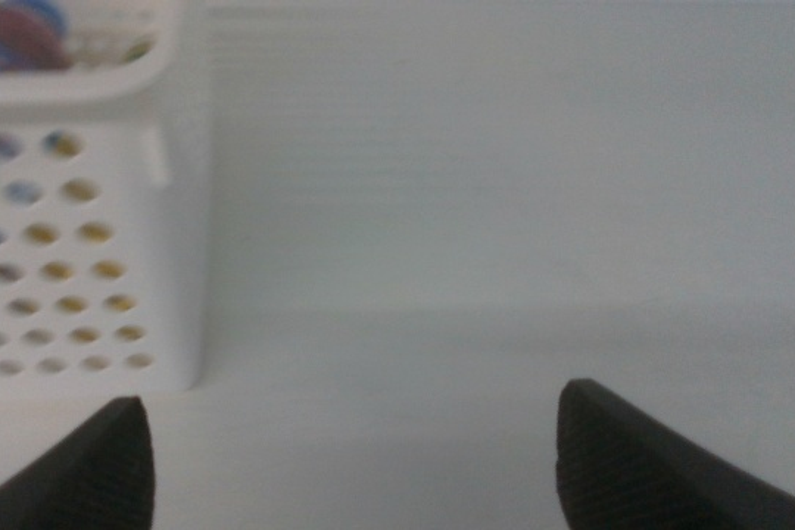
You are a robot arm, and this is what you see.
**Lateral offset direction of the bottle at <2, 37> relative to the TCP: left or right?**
left

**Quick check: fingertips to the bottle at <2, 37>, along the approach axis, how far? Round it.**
about 0.19 m

